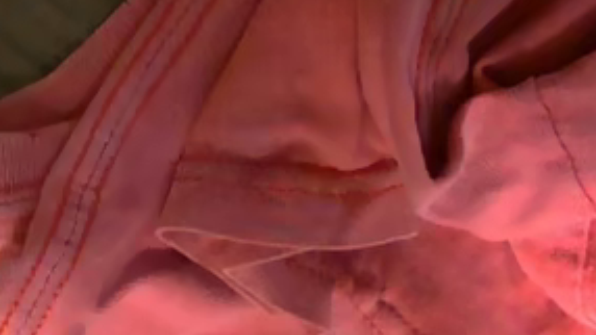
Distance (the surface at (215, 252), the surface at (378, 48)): 6 cm
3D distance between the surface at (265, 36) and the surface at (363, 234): 5 cm
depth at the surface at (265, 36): 15 cm
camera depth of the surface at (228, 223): 15 cm
